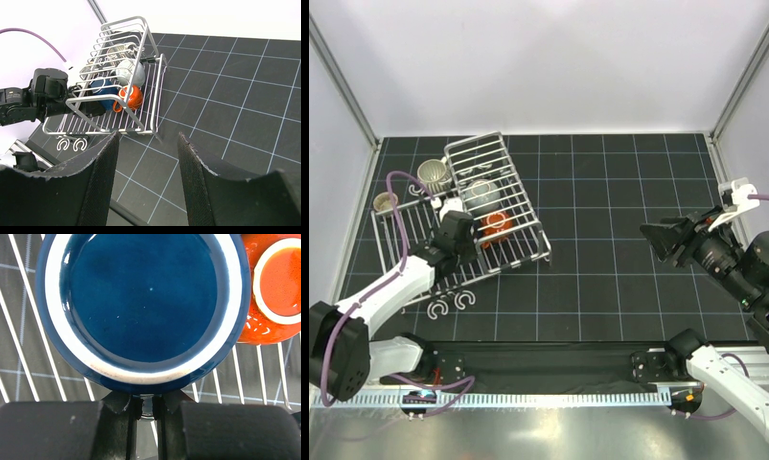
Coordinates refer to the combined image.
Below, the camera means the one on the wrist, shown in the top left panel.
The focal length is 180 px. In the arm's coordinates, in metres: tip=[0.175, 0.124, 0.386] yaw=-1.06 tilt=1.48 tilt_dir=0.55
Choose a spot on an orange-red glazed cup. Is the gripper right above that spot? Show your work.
Orange-red glazed cup: pixel (133, 97)
Where the gripper would land: (203, 203)
Offset right in the picture ≈ -0.159 m
Offset up in the picture ≈ 0.295 m
Picture right, in the arm's axes = (cos(yaw), sin(yaw)) = (cos(-1.06), sin(-1.06)) = (0.489, -0.872)
Picture up, in the arm's axes = (-sin(yaw), cos(yaw)) = (0.872, 0.489)
Move = offset right × picture right + offset up × picture up = -0.159 × (0.489, -0.872) + 0.295 × (0.872, 0.489) = (0.179, 0.283) m
Goal = tip + move = (0.175, 0.124) + (0.179, 0.283) = (0.354, 0.407) m
Distance to move = √(0.179² + 0.283²) = 0.335 m
Lined up (within 0.02 m)? 0.335 ≥ 0.02, so no
